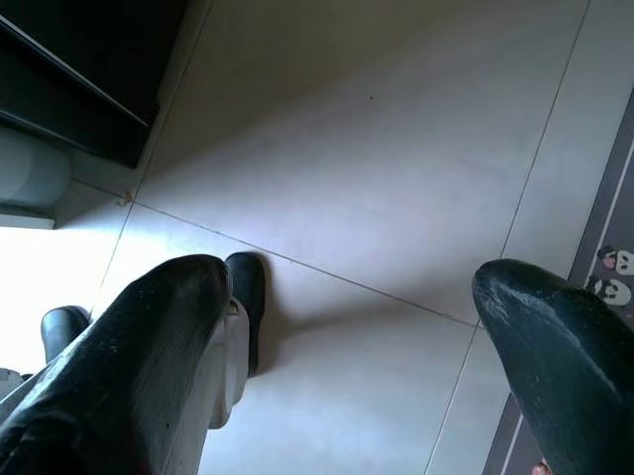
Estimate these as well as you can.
- Does the gap between the lens and the surface at column 332, row 157 exceed 30 centimetres?
- Yes
- I want to know how far the surface at column 332, row 157 is from the surface at column 64, row 368. [cm] No need to be exact.
- Approx. 59 centimetres
- how far between the surface at column 383, row 246 and the surface at column 396, row 429
[cm] No need to be exact.
- Approx. 29 centimetres
- Going by depth from the camera, is the surface at column 64, row 368 the nearer one relative to the surface at column 327, row 309?
- Yes
- Is the surface at column 396, row 429 farther from the camera than the surface at column 610, row 407, or is it the other way around?
- The surface at column 396, row 429
- At what distance from the camera does the surface at column 383, row 246 appear (cm)? No need to be exact.
- Approx. 62 centimetres
